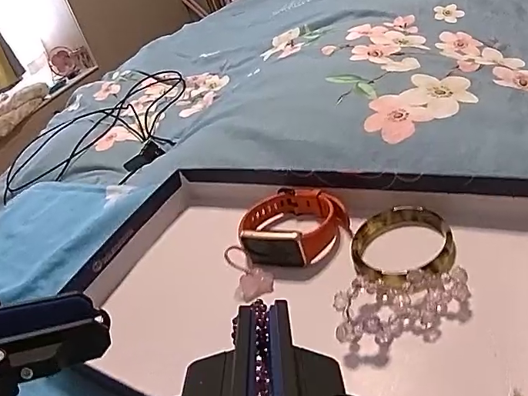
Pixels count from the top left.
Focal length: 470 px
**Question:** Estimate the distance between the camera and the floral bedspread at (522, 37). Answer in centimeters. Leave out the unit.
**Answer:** 68.0

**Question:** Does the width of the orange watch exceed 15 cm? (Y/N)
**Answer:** N.

